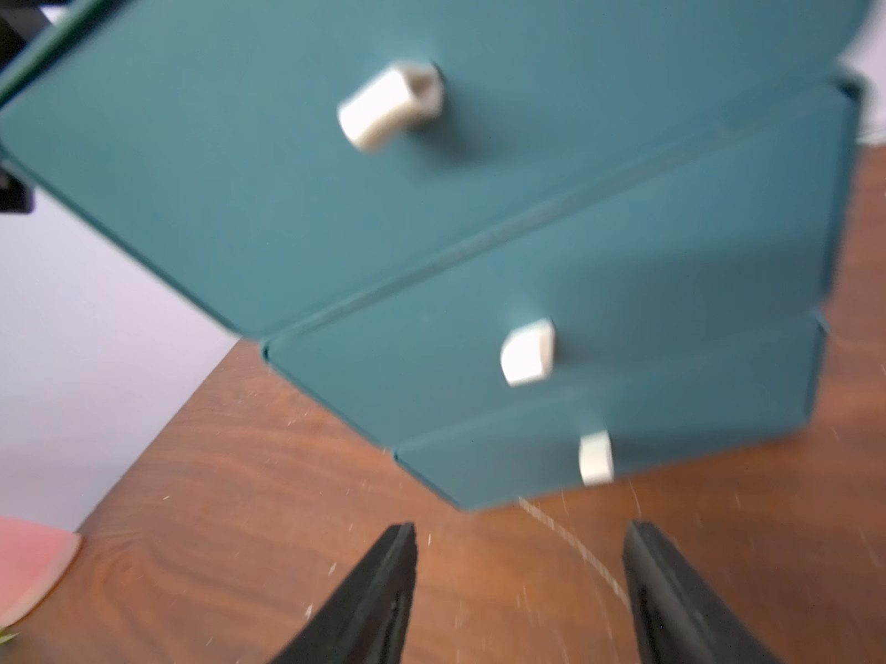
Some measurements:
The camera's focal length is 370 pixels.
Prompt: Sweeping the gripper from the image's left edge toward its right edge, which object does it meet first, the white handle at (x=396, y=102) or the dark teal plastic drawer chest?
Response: the white handle

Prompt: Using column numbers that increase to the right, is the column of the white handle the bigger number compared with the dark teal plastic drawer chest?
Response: no

